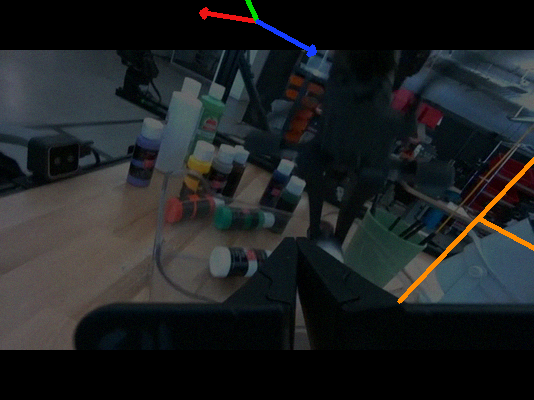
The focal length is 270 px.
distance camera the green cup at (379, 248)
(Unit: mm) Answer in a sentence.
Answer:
The distance between the lens and the green cup at (379, 248) is 350 millimetres.
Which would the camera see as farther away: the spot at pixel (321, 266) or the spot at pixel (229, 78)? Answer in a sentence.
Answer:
In this photo, of the spot at pixel (321, 266) and the spot at pixel (229, 78), the more distant one is the spot at pixel (229, 78).
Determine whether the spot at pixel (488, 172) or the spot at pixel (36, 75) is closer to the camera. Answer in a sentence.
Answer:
Between the spot at pixel (488, 172) and the spot at pixel (36, 75), the one more in the foreground is the spot at pixel (36, 75).
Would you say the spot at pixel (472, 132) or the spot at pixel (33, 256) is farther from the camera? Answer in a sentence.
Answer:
Between the spot at pixel (472, 132) and the spot at pixel (33, 256), the greater distance from the camera belongs to the spot at pixel (472, 132).
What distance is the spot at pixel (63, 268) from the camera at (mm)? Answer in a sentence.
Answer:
The distance between the lens and the spot at pixel (63, 268) is 249 millimetres.
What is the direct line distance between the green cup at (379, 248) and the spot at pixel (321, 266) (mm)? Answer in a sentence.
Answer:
A straight line from the green cup at (379, 248) to the spot at pixel (321, 266) would be 303 millimetres long.
